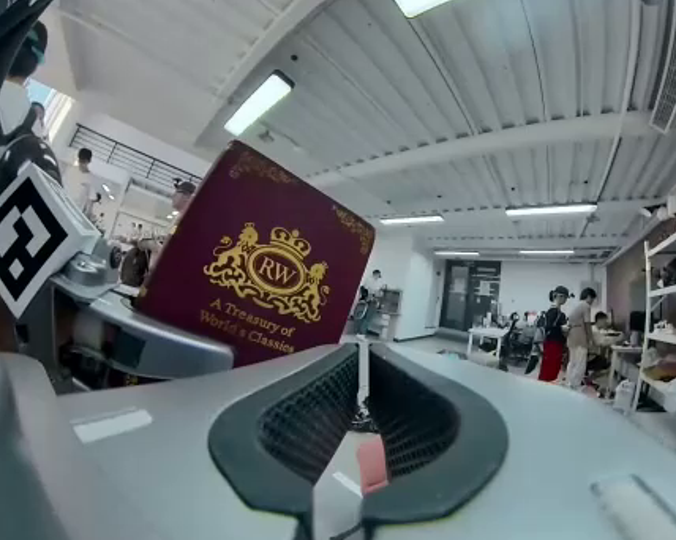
- Estimate depth: the spot at pixel (345, 187).
- about 4.10 meters
- how about the spot at pixel (294, 242), is it farther than 0.11 meters from the camera
Reply YES or NO.
- YES
- Which one's nearer, the spot at pixel (533, 266) or the spot at pixel (392, 112)?
- the spot at pixel (392, 112)
- I want to know how far the spot at pixel (392, 112) is from the spot at pixel (578, 157).
- about 2.19 meters
- is the spot at pixel (289, 255) closer than 0.1 meters to the camera
Reply YES or NO.
- NO
- please estimate depth for the spot at pixel (578, 157)
- about 1.67 meters
